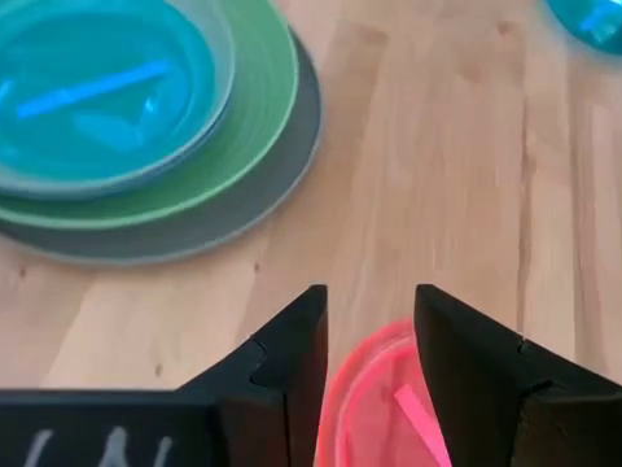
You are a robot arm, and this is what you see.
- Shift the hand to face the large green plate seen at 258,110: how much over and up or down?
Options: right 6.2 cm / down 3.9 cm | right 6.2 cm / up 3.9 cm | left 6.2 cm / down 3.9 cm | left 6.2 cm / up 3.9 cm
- left 6.2 cm / up 3.9 cm
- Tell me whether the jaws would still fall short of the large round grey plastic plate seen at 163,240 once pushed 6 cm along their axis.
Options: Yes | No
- Yes
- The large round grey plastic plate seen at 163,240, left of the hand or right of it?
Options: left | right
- left
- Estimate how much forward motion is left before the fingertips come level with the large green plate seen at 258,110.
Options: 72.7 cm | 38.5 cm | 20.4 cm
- 20.4 cm
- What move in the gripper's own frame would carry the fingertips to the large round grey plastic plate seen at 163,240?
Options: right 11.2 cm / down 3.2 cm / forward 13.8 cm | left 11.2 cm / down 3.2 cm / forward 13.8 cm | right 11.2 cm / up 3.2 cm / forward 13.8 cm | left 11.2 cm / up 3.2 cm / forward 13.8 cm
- left 11.2 cm / down 3.2 cm / forward 13.8 cm
